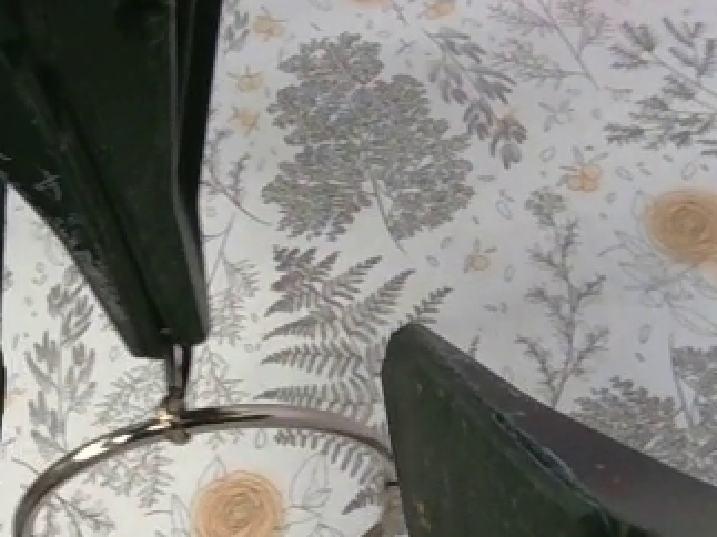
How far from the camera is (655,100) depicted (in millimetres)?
497

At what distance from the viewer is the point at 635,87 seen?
502 mm

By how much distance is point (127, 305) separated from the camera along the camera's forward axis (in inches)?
7.12

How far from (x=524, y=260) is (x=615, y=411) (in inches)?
3.20

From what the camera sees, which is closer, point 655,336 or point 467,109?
point 655,336

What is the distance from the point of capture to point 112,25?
13.7 cm

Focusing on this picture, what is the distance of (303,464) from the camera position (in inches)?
16.42

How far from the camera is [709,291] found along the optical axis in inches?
17.17

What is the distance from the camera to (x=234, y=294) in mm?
470

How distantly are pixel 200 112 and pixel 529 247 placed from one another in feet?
0.949

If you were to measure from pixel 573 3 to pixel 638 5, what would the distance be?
0.106ft

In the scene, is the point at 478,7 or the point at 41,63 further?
the point at 478,7

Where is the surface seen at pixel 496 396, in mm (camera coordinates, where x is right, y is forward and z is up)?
(15, 113, -14)

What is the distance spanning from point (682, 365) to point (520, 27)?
213 mm

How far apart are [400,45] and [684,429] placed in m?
0.257

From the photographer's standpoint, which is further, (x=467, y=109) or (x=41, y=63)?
(x=467, y=109)

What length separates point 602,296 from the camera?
0.441 meters

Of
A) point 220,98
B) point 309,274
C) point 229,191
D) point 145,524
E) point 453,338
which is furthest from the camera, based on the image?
point 220,98

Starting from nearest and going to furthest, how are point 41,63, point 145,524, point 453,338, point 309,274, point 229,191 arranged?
1. point 41,63
2. point 145,524
3. point 453,338
4. point 309,274
5. point 229,191

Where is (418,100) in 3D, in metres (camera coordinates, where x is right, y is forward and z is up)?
(0.030, 0.520, 0.090)

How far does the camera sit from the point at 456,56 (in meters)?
0.534

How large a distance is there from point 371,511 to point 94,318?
6.77 inches

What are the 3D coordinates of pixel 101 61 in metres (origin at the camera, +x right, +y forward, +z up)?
(-0.039, 0.142, 0.032)
